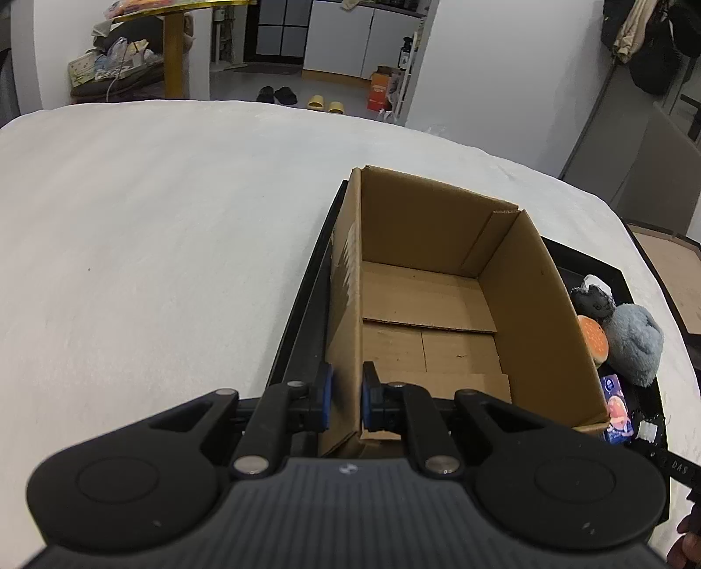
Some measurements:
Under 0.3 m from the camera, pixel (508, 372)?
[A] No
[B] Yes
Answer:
[B]
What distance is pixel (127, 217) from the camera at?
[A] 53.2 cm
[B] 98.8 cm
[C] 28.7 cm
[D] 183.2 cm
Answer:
[C]
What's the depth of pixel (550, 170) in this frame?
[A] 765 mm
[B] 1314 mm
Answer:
[B]
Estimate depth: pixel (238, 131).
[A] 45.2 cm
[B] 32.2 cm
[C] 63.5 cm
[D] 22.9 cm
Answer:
[A]
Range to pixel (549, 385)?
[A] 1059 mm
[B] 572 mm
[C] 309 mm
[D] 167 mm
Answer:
[D]
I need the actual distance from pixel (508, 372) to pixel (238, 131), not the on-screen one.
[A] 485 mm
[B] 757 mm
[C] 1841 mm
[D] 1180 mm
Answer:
[A]
